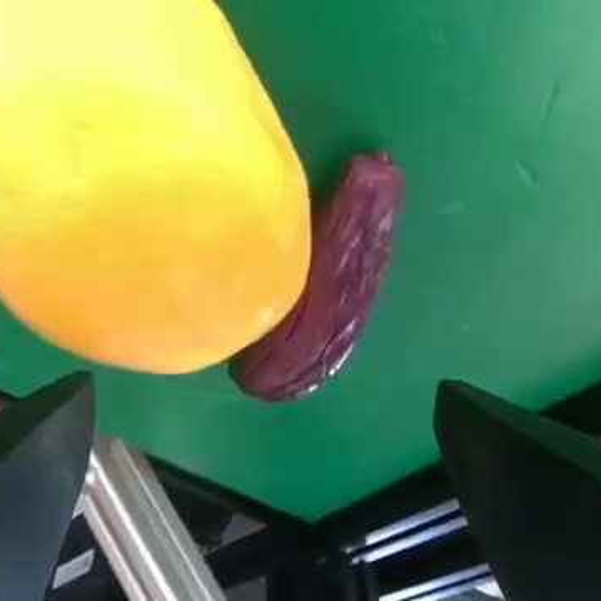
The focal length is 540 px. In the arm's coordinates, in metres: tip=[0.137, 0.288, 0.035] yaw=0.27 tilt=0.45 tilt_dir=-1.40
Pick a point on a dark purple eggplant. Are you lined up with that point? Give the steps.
Dark purple eggplant: pixel (328, 284)
Going straight down, the gripper lands at: (273, 369)
Error right in the image ~ 0.009 m
Error up in the image ~ 0.019 m
Image right, in the arm's axes = (cos(yaw), sin(yaw)) = (cos(0.27), sin(0.27)) = (0.964, 0.267)
Image up, in the arm's axes = (-sin(yaw), cos(yaw)) = (-0.267, 0.964)
Move = error right * image right + error up * image up = 0.009 * (0.964, 0.267) + 0.019 * (-0.267, 0.964) = (0.004, 0.021) m
Target = tip + move = (0.137, 0.288) + (0.004, 0.021) = (0.141, 0.309) m
Length of the move = sqrt(0.004**2 + 0.021**2) = 0.021 m
Lined up (within 0.02 m)? 0.021 >= 0.02, so no
